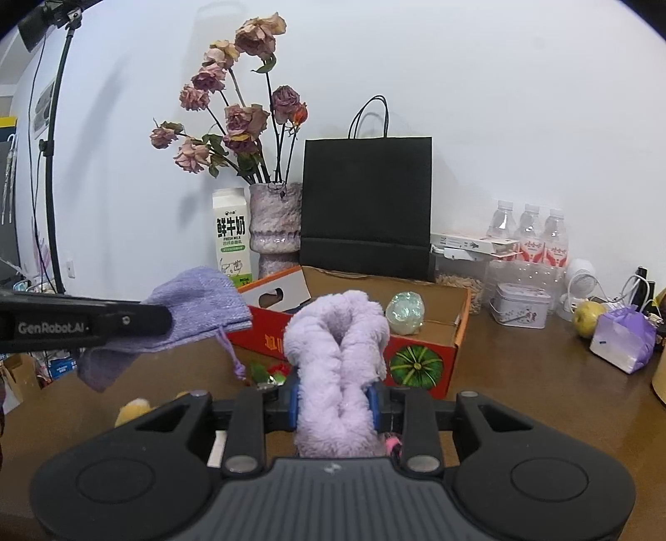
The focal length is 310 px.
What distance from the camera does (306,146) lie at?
1.837ft

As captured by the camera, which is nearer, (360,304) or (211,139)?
(360,304)

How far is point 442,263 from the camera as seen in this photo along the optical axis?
55.5 cm

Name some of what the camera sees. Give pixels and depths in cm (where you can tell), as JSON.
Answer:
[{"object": "pouch", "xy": [196, 308], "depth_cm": 20.4}, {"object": "yellow plush toy", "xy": [133, 410]}, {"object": "towel", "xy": [339, 354], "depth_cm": 12.7}, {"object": "red-and-green shiny ornament", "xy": [273, 373], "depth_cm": 30.3}, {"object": "table", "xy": [520, 383], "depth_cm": 33.6}]

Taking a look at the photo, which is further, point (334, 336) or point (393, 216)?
point (393, 216)

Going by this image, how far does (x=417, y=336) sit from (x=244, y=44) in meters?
0.55

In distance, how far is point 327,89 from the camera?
0.60 metres

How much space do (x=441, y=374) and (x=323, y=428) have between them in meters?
0.24

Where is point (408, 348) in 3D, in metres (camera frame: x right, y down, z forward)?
(0.077, 0.051, 0.312)

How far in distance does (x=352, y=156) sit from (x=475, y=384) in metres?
0.44

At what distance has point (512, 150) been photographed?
0.53 m

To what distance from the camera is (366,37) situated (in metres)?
0.53

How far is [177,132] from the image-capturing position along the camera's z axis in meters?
0.56

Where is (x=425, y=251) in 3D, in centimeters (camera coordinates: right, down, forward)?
(16.5, -8.7, 53.8)

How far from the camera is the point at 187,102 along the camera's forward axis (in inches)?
19.80

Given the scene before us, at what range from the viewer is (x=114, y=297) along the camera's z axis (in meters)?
1.05

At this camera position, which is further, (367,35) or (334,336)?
(367,35)

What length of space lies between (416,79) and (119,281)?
121.1 cm
